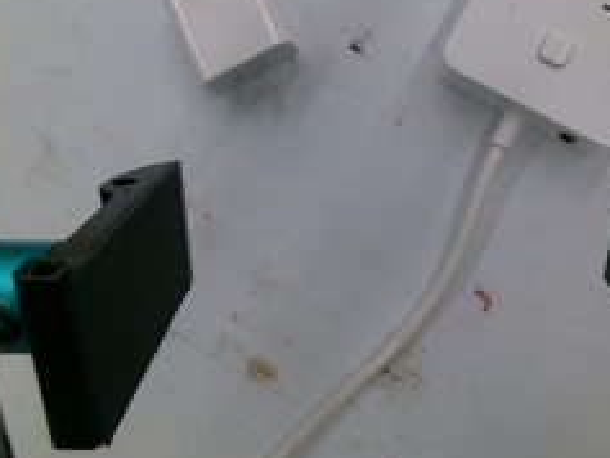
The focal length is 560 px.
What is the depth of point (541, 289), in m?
0.259
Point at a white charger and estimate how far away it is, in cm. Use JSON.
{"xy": [222, 11], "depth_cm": 25.4}
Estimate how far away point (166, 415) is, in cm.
27.2
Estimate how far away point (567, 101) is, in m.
0.235
